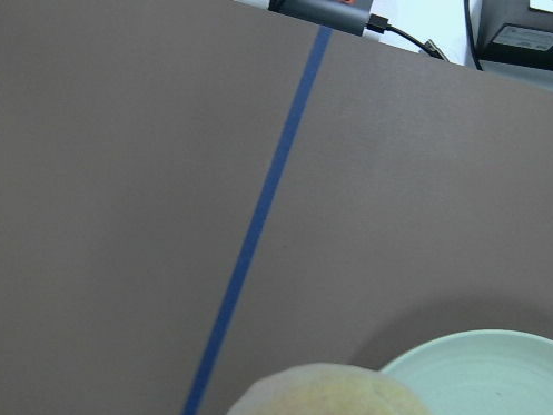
The picture puts the spot at pixel <269, 196> at a depth of 37.7 cm.
The spot at pixel <369, 257> lies at roughly 36.9 cm from the camera.
The camera is separated from the spot at pixel <535, 409> by 34.5 cm.
The spot at pixel <511, 107> lies at roughly 38.5 cm from the camera.
From the viewpoint of this photo, the spot at pixel <285, 252> is 37.1 cm away.
The 3D distance between the spot at pixel <511, 107> and the spot at pixel <369, 257> comes to 15.8 cm.
The spot at pixel <458, 184> is at a depth of 37.7 cm.
From the spot at pixel <285, 252> to the spot at pixel <458, 184> it is 13.8 cm.
